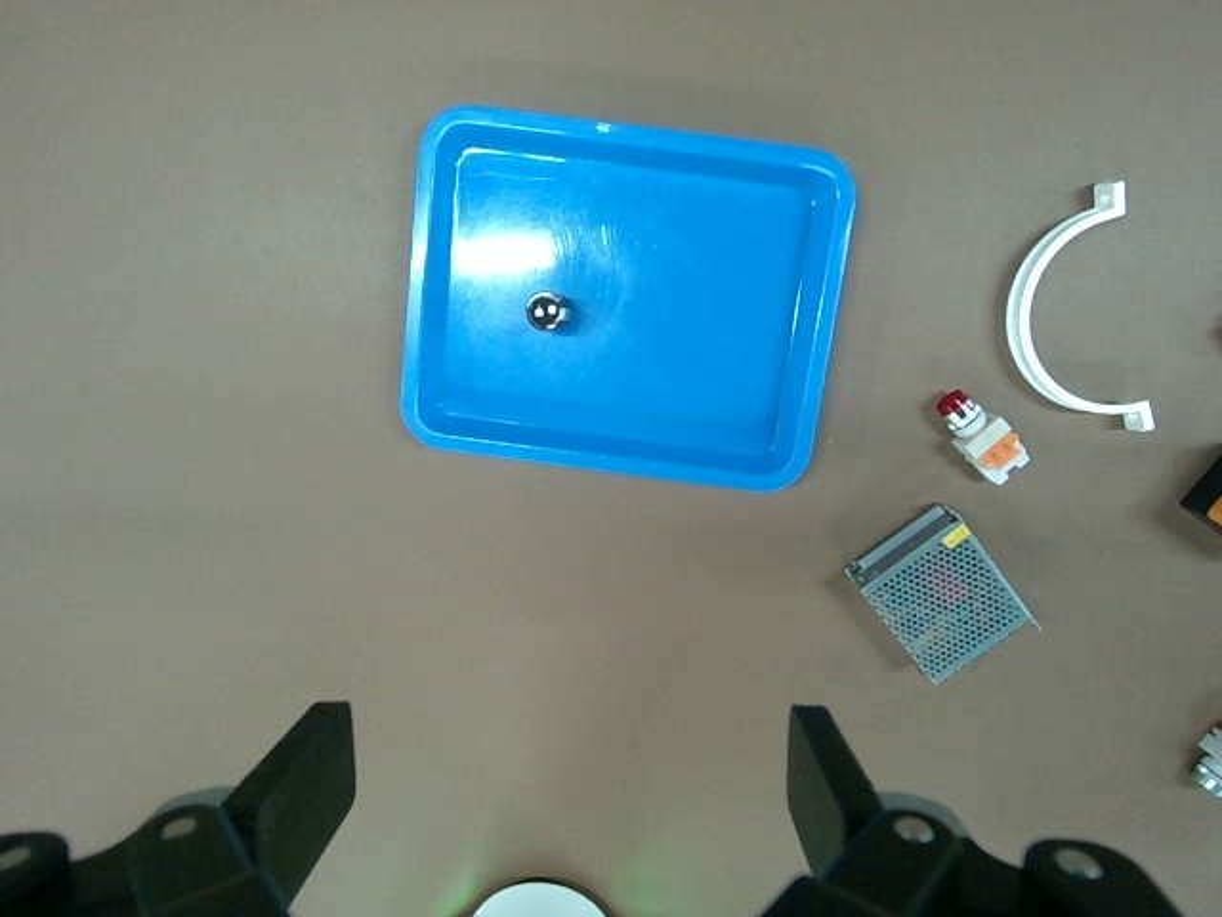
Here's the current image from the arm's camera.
Measured across, the blue tray comes to 13.1 inches.
By my estimate, the blue tray is 23.5 inches from the camera.
